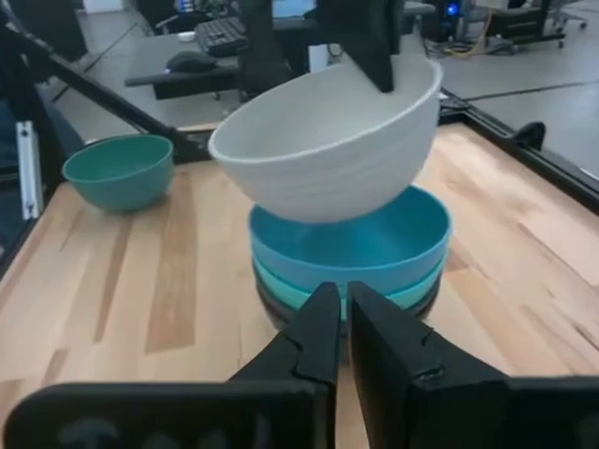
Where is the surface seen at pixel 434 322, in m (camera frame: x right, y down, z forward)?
(0.127, 0.092, 0.379)

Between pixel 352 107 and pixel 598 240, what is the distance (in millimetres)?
351

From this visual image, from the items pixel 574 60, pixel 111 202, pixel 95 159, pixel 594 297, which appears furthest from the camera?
pixel 574 60

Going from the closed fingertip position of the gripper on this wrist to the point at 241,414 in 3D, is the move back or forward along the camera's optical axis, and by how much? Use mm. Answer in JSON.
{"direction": "back", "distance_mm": 74}

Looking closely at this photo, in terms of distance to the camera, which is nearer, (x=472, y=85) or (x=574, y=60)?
(x=472, y=85)

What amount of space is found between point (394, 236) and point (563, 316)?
0.590ft

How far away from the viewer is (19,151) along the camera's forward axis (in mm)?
605

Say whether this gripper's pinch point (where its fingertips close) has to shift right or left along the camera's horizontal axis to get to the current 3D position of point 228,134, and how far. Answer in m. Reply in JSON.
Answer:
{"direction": "left", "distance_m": 0.061}

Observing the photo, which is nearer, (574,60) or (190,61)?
(190,61)

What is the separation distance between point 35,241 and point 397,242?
475 mm

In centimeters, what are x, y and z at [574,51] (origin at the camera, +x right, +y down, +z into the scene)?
(279.9, -175.7, 406.9)

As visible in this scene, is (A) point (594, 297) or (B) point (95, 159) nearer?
(A) point (594, 297)

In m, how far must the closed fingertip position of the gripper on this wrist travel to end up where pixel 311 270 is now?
0.15

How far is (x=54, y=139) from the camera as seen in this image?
0.64 meters

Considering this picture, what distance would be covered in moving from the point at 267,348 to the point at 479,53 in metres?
4.97

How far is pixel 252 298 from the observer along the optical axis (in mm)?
422

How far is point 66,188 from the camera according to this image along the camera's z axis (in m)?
0.66

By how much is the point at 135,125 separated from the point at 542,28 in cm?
484.6

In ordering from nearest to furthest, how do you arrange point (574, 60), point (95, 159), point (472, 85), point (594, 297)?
point (594, 297) < point (95, 159) < point (472, 85) < point (574, 60)

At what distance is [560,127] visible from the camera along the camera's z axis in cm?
267.5

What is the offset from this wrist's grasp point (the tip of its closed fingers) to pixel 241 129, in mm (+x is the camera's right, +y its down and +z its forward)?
(-54, -89, 189)

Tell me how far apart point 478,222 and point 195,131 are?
0.54 meters

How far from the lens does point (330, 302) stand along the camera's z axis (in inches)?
3.55

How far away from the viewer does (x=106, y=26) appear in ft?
16.60

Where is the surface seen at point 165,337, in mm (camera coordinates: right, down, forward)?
(-129, 108, 387)

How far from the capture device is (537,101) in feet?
10.15

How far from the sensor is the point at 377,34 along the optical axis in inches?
10.92
